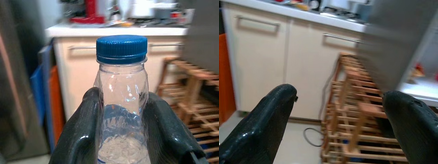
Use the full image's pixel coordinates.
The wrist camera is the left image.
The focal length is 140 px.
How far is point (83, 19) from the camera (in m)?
0.921
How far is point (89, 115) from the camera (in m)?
0.066
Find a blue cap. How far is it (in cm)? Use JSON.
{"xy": [121, 48], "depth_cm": 6.7}
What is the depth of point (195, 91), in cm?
61.1
